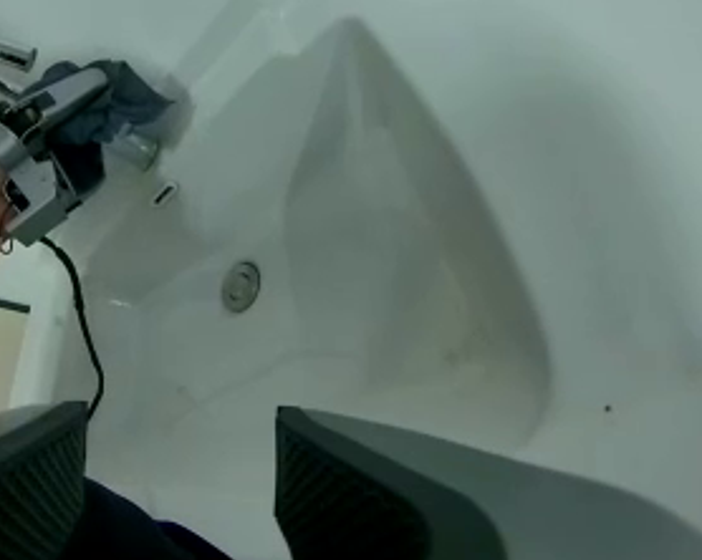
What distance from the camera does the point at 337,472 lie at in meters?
0.08

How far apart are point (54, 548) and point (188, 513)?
1.416ft

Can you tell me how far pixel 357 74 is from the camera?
327 mm

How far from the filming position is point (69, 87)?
0.25 meters

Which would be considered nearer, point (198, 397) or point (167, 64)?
point (167, 64)

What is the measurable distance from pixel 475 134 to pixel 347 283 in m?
0.18

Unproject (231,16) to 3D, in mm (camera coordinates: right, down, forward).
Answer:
(-105, -278, 332)

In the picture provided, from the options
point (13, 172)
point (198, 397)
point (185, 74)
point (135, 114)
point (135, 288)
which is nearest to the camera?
point (13, 172)

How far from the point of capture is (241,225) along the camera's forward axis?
0.48 metres

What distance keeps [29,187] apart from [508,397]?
0.41m

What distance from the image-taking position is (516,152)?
247 millimetres

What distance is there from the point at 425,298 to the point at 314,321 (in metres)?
0.12

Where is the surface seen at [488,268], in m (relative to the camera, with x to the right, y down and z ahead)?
(0.097, -0.007, 0.287)

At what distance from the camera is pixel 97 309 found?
0.55 m

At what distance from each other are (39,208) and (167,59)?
0.820 feet

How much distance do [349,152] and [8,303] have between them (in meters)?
1.02

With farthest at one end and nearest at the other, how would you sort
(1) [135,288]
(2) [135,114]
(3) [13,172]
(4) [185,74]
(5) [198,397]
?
(1) [135,288]
(5) [198,397]
(4) [185,74]
(2) [135,114]
(3) [13,172]

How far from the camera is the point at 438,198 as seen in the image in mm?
319

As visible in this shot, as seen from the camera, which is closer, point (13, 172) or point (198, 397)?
point (13, 172)

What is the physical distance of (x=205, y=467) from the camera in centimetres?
42.5

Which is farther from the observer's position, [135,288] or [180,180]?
[135,288]

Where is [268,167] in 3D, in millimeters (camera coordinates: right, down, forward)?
(-86, -125, 410)

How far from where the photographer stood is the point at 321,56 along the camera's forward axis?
31.3 cm
